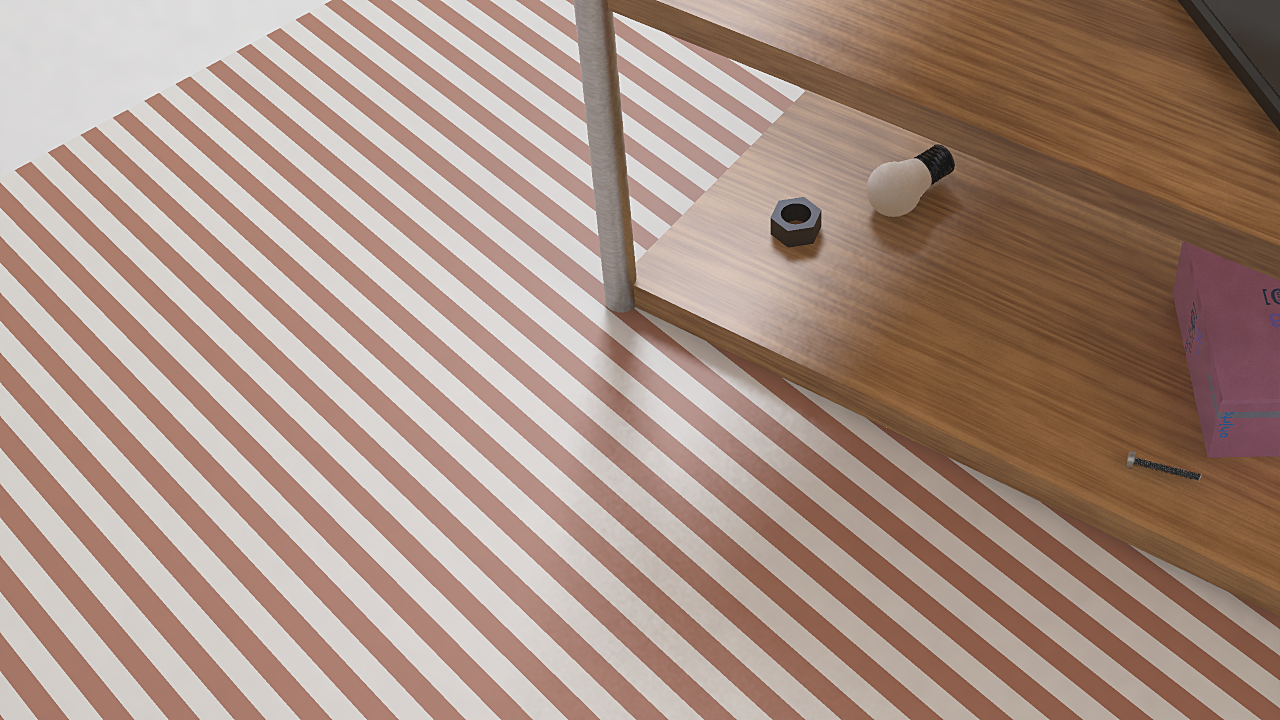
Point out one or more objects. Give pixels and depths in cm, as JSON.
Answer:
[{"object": "bolt", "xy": [1160, 467], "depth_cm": 62.1}]

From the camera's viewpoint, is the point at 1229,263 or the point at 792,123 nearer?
the point at 1229,263

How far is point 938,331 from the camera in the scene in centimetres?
67.1

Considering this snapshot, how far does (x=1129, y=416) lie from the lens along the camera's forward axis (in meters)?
0.64

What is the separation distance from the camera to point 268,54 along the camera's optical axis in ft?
2.68

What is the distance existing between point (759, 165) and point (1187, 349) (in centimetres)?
17.3

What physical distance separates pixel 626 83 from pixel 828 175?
0.349ft

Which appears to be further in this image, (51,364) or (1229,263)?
(51,364)

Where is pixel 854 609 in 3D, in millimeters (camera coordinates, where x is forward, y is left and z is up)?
(611, -66, -77)

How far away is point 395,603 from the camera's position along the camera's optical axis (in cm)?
62.3

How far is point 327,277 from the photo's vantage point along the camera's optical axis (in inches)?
28.53

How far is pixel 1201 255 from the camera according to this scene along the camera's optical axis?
25.54 inches

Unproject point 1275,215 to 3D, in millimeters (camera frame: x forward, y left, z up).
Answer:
(512, -165, 37)

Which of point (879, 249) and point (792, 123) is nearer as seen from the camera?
point (879, 249)

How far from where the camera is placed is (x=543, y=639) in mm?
610

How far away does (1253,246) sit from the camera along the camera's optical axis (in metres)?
0.51

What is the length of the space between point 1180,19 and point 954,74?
0.229 feet

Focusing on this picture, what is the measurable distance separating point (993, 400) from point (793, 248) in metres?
0.10
